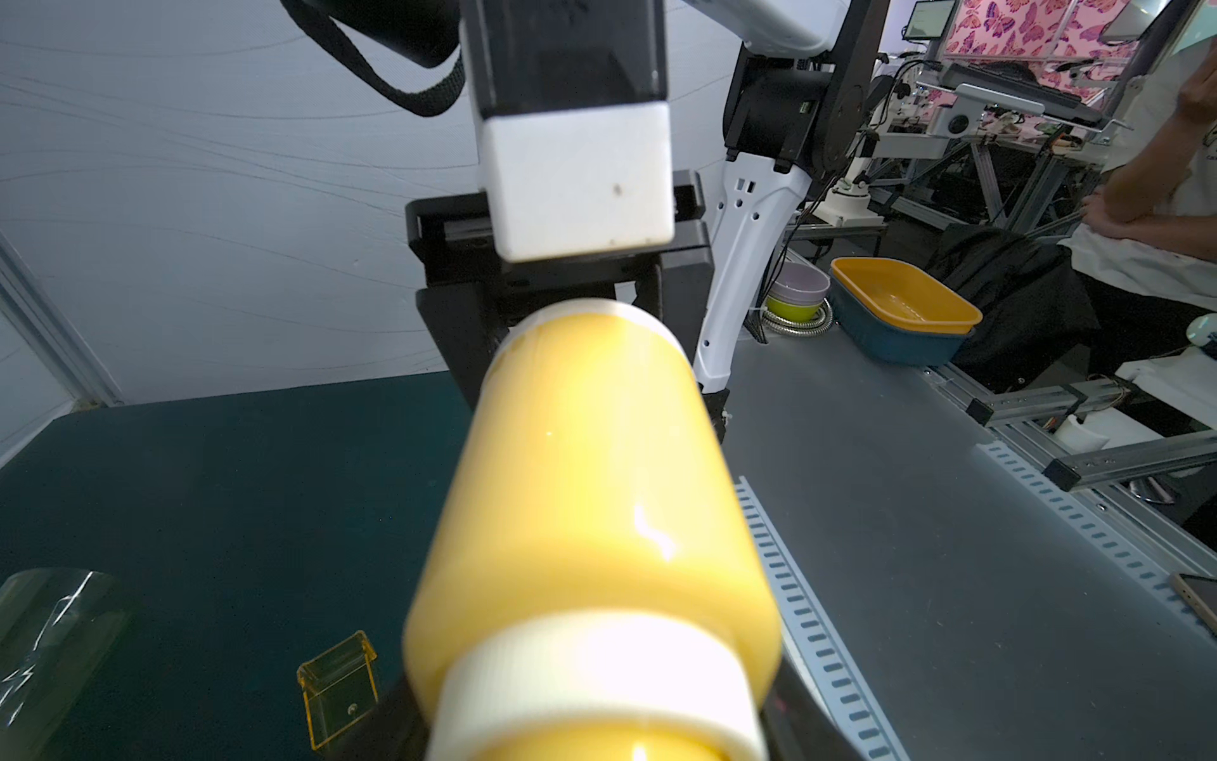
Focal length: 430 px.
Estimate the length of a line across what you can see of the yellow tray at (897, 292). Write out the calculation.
Physical span ≈ 23.7 cm
Opposite edges: (844, 257), (961, 334)
Span in pixels = sqrt((961 - 844)^2 + (334 - 257)^2) = 140 px
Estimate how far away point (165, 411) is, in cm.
57.7
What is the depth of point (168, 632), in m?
0.370
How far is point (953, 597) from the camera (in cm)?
41.2
